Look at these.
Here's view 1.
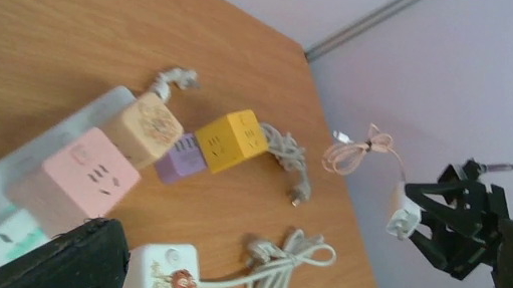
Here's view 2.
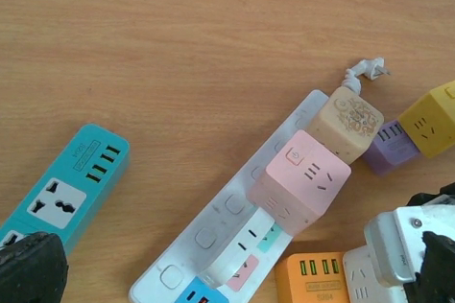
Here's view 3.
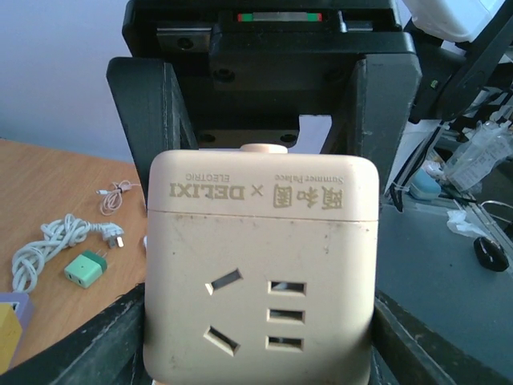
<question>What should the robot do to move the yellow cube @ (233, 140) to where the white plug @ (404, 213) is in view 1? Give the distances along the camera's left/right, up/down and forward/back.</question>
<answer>Right by 19.1cm, down by 7.0cm, back by 6.5cm.</answer>
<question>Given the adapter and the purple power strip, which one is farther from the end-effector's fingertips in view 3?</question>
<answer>The purple power strip.</answer>
